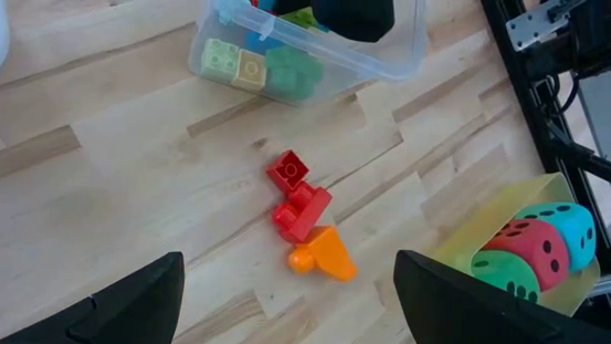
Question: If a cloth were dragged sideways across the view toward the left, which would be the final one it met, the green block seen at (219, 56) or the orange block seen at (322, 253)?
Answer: The green block.

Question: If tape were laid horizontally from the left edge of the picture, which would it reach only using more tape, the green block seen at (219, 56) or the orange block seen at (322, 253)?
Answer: The orange block.

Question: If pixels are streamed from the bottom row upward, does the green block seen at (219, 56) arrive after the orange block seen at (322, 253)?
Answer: Yes.

